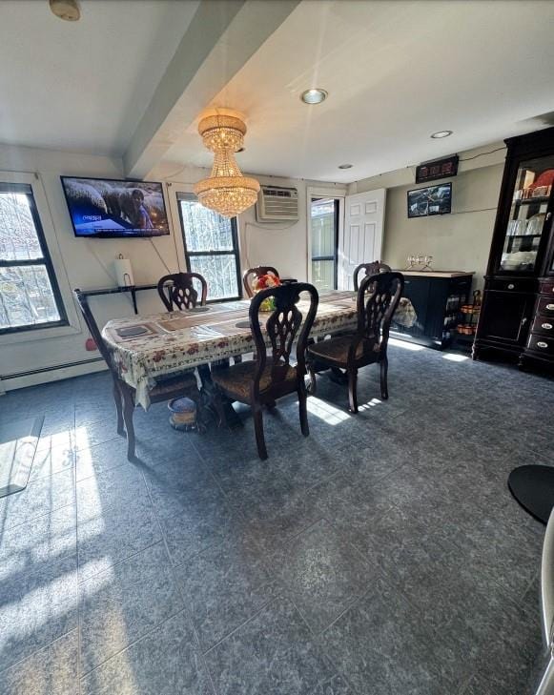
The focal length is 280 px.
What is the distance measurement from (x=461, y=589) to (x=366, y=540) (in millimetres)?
360

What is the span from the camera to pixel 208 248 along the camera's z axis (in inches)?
150

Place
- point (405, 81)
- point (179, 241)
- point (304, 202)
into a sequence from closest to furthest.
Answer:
point (405, 81)
point (179, 241)
point (304, 202)

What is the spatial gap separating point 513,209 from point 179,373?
3.46 meters

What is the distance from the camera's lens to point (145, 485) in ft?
5.37

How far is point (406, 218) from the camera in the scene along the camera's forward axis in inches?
164

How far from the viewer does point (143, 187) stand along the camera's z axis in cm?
313

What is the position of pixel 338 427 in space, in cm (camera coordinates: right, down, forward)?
(45, 59, 207)

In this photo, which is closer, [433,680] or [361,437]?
[433,680]

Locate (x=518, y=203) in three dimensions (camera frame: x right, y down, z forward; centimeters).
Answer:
(234, -140, 273)

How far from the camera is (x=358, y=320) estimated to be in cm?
202

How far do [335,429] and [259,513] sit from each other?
2.78 ft

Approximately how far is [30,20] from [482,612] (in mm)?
3017

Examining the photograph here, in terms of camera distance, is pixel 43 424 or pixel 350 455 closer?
pixel 350 455

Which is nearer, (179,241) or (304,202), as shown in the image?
(179,241)

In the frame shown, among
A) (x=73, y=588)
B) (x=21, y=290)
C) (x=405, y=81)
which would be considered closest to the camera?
(x=73, y=588)

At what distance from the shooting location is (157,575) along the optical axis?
1167 mm

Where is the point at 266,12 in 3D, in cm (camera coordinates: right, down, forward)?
(-4, -122, 103)

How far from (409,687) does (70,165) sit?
4263 millimetres

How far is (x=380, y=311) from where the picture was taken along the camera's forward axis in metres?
2.15

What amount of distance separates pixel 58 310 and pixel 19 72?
6.87 feet

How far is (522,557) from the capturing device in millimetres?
1163

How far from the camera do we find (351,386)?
2.19 meters
